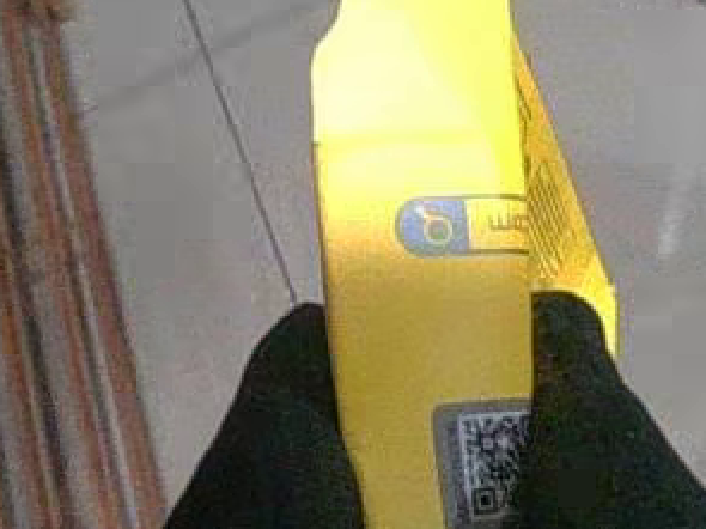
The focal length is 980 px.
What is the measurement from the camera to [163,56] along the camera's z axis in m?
0.853

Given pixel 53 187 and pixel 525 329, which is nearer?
pixel 525 329

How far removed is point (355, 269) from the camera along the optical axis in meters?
0.082

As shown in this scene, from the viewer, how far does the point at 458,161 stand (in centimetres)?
8.5

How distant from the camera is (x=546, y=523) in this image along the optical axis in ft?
0.225

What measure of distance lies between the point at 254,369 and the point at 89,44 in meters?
0.842

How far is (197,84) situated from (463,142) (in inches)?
30.68

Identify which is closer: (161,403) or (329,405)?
(329,405)

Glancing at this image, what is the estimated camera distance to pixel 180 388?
753mm

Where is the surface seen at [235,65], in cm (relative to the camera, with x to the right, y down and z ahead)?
(-10.1, -17.0, 83.6)

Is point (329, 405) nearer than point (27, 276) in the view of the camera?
Yes

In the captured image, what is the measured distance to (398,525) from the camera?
0.073 meters

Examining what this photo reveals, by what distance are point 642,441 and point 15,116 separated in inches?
34.45

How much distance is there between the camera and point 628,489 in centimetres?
6.6

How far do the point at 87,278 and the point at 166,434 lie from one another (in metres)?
0.154

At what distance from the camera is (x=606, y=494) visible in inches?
2.61

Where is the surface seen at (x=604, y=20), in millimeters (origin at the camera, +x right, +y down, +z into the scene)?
(196, -191, 772)
